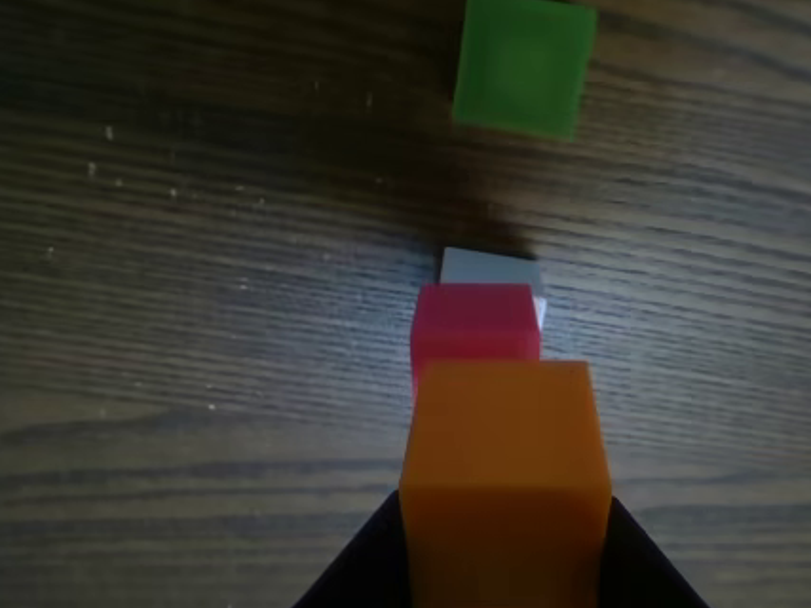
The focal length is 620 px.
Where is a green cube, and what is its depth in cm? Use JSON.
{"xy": [528, 35], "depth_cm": 12.3}
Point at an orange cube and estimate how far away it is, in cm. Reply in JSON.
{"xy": [506, 474], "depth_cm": 7.7}
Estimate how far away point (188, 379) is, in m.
0.182
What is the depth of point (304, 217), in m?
0.164
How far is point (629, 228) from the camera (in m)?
0.168
